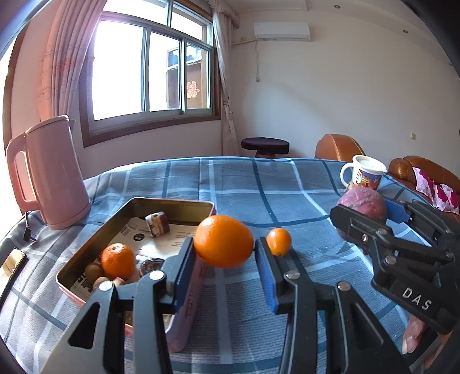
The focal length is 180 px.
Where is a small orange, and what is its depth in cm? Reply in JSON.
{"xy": [222, 240], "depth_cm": 10.1}
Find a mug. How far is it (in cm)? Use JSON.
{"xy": [368, 169], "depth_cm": 30.1}
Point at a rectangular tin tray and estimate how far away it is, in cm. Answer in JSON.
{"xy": [181, 212], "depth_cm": 27.6}
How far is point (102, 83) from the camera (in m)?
0.82
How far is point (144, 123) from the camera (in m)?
1.21
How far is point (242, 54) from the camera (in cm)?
196.1
